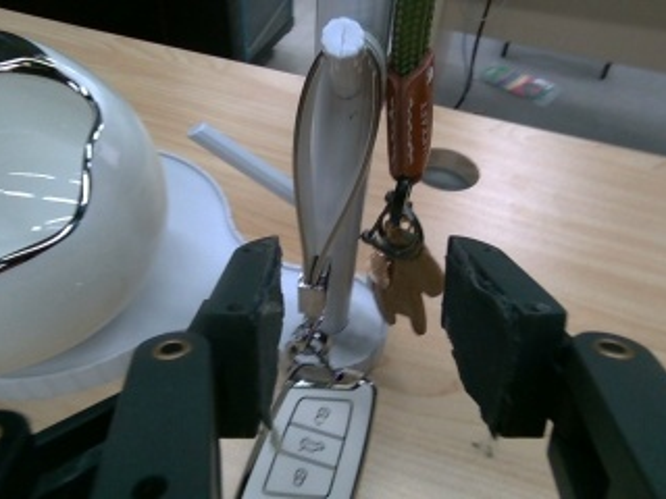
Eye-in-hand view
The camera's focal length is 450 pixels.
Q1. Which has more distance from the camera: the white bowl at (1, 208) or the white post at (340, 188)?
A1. white bowl

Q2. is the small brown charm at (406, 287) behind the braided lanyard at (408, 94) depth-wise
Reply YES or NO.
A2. YES

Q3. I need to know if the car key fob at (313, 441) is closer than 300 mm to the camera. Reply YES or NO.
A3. YES

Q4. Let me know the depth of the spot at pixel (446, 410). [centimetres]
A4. 20.1

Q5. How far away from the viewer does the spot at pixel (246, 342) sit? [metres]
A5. 0.074

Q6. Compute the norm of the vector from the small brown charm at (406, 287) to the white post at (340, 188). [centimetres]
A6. 5.9

